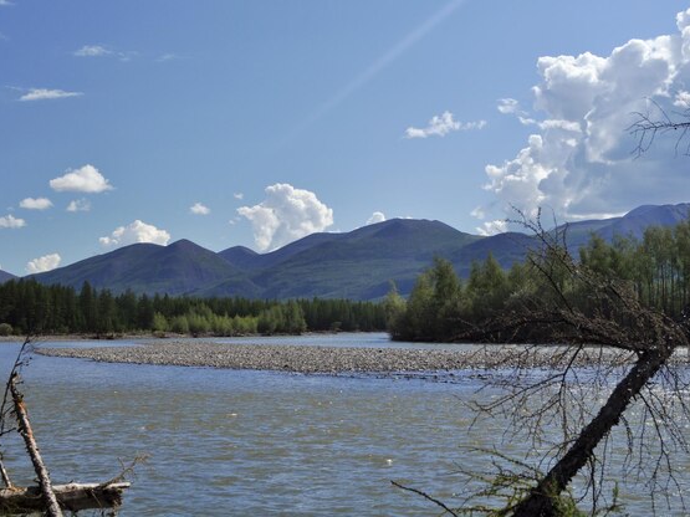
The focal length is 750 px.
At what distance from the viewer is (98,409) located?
95.9 feet

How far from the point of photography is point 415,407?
94.9ft

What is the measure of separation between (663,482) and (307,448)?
346 inches

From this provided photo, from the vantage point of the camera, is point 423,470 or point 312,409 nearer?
point 423,470

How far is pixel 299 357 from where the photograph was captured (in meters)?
63.6

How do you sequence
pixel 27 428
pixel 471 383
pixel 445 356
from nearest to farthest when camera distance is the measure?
pixel 27 428
pixel 471 383
pixel 445 356

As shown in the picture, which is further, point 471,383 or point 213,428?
point 471,383

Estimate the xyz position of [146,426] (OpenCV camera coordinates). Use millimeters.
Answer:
(-6515, 5520, 24494)

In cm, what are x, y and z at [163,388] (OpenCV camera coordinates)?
(-940, 673, 3874)

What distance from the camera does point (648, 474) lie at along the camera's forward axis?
16.7 meters

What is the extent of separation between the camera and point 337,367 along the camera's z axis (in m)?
51.5

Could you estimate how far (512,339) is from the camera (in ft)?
23.7

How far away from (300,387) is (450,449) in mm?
19170

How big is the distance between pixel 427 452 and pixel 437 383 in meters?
20.3

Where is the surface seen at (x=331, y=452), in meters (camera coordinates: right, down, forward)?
(-0.35, 5.03, 19.33)

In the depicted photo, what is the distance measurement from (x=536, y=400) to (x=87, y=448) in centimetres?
1659

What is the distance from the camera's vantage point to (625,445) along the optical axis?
1952 centimetres

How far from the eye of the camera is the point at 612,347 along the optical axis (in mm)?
6787

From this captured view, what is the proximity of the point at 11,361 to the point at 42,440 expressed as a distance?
50182 mm

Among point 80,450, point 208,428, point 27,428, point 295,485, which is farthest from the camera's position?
point 208,428

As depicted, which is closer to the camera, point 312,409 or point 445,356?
point 312,409

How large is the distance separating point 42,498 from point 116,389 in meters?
31.1

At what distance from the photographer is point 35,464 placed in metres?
8.30
